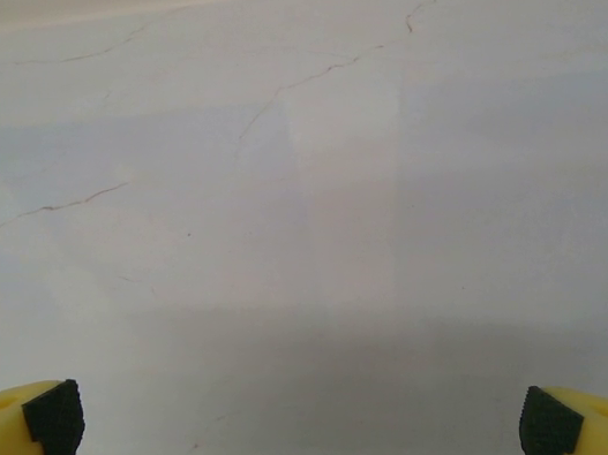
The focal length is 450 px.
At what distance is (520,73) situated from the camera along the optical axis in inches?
10.37

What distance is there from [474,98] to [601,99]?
6.2 cm

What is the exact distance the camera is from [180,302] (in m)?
0.193

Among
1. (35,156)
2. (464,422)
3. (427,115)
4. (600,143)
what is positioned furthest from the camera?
(35,156)

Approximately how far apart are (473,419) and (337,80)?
0.691ft

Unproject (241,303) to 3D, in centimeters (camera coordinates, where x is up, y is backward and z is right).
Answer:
(-3.2, -18.9, -2.6)

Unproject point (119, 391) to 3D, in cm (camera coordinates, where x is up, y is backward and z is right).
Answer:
(-6.3, -17.0, -7.1)

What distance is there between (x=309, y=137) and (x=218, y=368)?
0.447ft

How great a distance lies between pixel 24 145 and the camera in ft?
0.953

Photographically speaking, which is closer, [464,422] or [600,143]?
[464,422]

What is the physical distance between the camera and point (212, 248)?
0.210 m

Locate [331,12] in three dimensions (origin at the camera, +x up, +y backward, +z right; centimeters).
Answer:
(16.1, -34.4, 2.1)

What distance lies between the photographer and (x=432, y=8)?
325 millimetres

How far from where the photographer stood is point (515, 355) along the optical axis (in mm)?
159

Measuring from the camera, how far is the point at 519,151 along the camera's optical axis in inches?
8.77

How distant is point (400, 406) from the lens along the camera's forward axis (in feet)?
0.501

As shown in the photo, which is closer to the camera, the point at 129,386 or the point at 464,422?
the point at 464,422

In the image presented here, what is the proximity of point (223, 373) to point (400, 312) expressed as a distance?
72 millimetres

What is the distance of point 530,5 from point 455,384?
273 millimetres

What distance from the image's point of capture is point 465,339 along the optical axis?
165 mm

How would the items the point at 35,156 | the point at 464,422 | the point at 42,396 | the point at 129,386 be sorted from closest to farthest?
1. the point at 42,396
2. the point at 464,422
3. the point at 129,386
4. the point at 35,156

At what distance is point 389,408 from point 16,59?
1.329ft

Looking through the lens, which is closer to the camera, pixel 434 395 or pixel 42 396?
pixel 42 396
